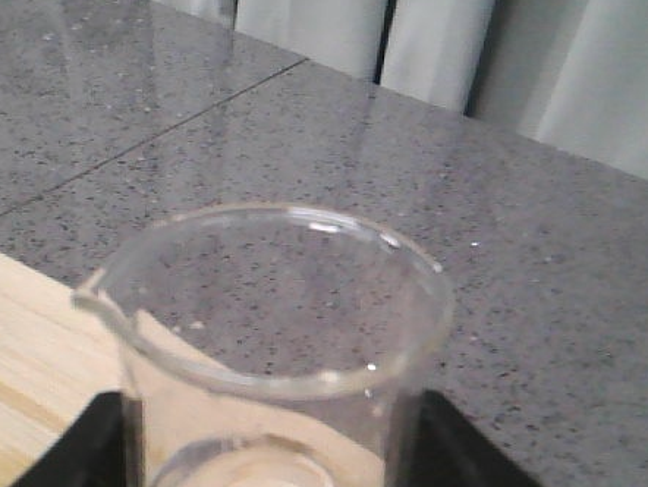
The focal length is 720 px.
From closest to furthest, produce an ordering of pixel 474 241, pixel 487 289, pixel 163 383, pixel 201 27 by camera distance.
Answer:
pixel 163 383, pixel 487 289, pixel 474 241, pixel 201 27

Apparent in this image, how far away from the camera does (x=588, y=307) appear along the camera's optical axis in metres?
0.33

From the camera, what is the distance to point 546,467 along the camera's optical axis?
246 mm

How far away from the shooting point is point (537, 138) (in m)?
0.47

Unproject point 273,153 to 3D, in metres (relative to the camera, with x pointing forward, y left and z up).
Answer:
(0.395, 0.028, 0.050)

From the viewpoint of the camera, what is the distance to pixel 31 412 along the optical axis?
0.661 feet

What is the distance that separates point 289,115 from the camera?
0.44 meters

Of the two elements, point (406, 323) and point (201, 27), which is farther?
point (201, 27)

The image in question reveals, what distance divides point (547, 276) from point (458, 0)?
0.657 feet

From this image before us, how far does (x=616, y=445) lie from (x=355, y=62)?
32.9 cm

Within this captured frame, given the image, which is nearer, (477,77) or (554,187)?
(554,187)

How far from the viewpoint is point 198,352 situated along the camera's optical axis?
15.6 centimetres

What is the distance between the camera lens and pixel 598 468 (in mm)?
250

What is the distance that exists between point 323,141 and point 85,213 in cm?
15.4

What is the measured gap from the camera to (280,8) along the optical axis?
516 mm

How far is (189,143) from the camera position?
15.26 inches

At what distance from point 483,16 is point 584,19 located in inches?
2.33

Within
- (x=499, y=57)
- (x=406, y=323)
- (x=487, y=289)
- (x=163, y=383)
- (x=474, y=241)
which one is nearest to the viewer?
(x=163, y=383)

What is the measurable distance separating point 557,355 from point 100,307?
235mm

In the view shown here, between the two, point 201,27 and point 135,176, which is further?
point 201,27

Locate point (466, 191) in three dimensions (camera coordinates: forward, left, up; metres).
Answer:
(0.399, -0.078, 0.028)

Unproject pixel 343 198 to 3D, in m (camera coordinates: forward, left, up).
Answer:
(0.369, -0.010, 0.023)

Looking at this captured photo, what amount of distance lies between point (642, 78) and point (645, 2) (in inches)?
1.70
